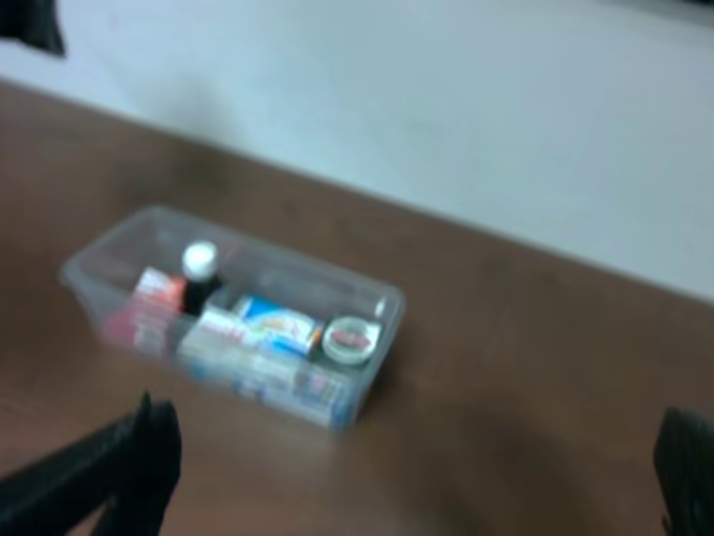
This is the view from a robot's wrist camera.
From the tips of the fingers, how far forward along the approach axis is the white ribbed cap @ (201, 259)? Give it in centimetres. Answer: 37.1 centimetres
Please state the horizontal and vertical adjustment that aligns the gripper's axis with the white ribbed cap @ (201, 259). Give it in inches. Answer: left by 8.6 inches / down by 4.9 inches
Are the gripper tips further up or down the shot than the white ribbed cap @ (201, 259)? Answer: down
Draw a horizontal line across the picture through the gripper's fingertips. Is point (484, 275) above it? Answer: yes
